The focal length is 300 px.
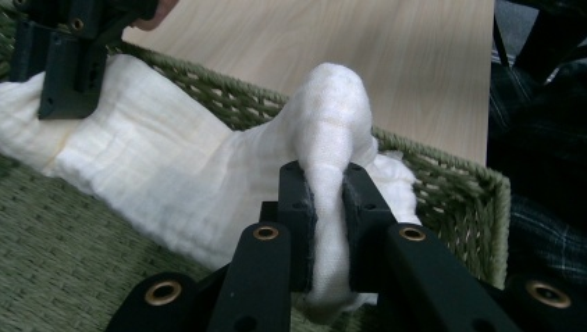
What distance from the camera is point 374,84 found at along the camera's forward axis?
34.6 centimetres

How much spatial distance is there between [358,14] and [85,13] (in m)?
0.35

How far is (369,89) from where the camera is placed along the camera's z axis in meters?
0.34

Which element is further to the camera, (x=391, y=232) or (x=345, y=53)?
(x=345, y=53)

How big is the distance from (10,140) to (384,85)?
32.4cm

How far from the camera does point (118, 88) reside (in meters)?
0.16

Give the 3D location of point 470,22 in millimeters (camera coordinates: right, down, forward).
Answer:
(244, -197, 412)

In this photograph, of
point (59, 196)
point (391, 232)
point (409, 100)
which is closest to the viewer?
point (391, 232)

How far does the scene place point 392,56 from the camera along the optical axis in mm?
370

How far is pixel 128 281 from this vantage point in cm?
23.0

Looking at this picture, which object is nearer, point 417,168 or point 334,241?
point 334,241

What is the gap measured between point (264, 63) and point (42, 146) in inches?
9.88

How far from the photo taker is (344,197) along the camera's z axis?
0.298 ft

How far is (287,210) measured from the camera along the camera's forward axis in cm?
7.8

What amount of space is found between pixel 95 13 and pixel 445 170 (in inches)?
7.40

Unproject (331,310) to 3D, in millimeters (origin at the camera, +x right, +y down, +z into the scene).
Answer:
(11, 40, 83)

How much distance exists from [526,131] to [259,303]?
481 mm

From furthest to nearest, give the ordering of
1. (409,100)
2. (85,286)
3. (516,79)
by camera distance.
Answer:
(516,79) > (409,100) > (85,286)

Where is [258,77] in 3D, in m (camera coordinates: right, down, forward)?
(-0.040, -0.100, 0.338)

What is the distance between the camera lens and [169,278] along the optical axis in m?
0.06

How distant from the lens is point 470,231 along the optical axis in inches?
6.98

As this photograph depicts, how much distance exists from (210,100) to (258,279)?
0.526ft

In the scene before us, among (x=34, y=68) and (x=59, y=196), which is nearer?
(x=34, y=68)
